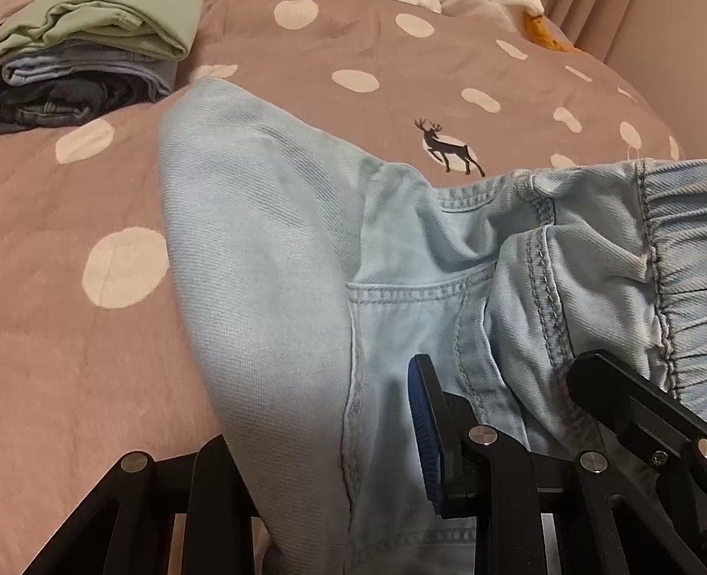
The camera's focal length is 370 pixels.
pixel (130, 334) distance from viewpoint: 194 millimeters.
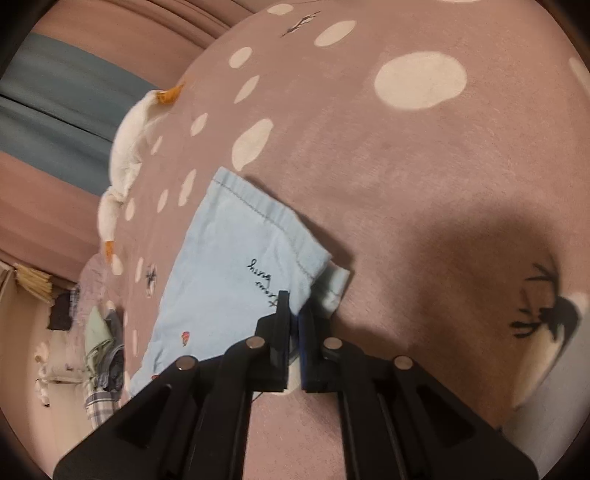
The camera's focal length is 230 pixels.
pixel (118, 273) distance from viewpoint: 517 millimeters.
